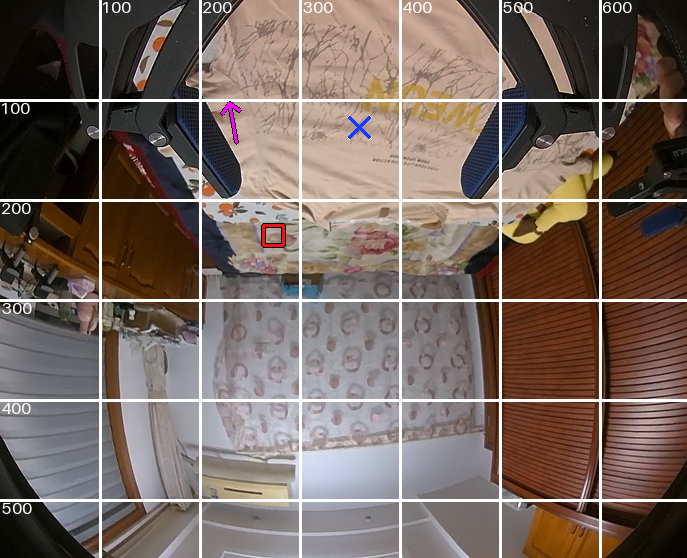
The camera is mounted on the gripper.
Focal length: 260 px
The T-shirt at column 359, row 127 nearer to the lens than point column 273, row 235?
Yes.
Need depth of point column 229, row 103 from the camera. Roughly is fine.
23 cm.
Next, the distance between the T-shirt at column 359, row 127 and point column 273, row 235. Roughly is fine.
93 cm.
